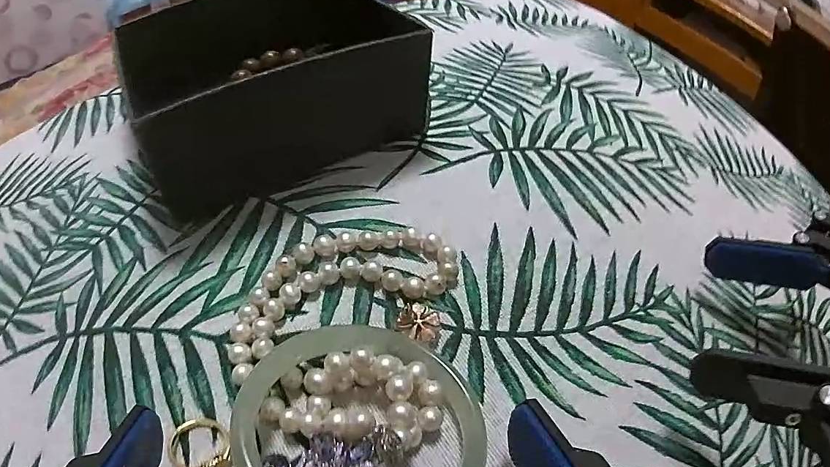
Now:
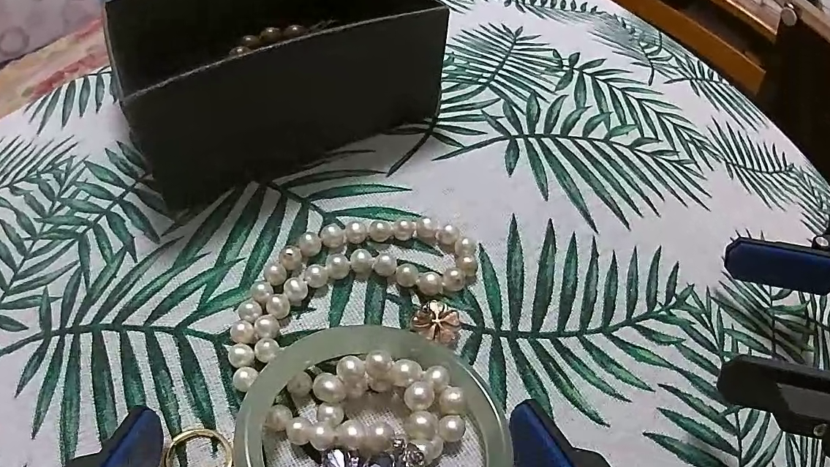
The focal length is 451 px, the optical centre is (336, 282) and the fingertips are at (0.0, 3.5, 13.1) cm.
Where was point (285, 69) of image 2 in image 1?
[284, 92]
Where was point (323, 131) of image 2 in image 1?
[318, 150]
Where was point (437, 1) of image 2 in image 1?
[427, 22]
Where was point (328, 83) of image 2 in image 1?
[321, 106]
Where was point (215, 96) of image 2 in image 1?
[219, 118]
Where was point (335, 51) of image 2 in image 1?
[330, 75]
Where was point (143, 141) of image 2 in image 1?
[152, 160]
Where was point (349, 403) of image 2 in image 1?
[337, 396]
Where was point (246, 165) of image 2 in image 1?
[246, 182]
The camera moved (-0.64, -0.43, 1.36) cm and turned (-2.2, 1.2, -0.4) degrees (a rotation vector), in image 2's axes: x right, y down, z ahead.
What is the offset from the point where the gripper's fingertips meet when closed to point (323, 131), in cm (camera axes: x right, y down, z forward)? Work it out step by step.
Match in image 1: (318, 150)
Lens distortion: small
With the camera's turn undone = (318, 150) rotated by (2.2, -1.2, 0.4) degrees = (309, 131)
Disparity in x = 309 - 323 = -14 px
Pixels from centre = 309 - 336 = -27 px
Depth = (focal length * move right - pixels from centre * move ahead) / disparity = (451 * (-0.64) - (-27) * 1.36) / (-14) = (-288.64 - (-36.72)) / (-14) = -251.92 / (-14) = 18.0 cm
Right of the camera: about -0.5 cm
Down from the camera: about -6.3 cm
From the fingertips = (right, down, depth) - fingertips = (-0.5, -6.3, 18.0) - (0.0, 3.5, 13.1) = (-0.5, -9.8, 4.9) cm
Between the fingers? no
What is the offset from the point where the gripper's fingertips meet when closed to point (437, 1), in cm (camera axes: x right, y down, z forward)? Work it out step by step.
Match in image 1: (427, 22)
Lens distortion: too large to triangulate
Depth by eye: about 15.2 cm
Right of the camera: about 4.1 cm
Down from the camera: about -11.3 cm
From the fingertips = (right, down, depth) - fingertips = (4.1, -11.3, 15.2) - (0.0, 3.5, 13.1) = (4.1, -14.8, 2.1) cm
Between the fingers? no
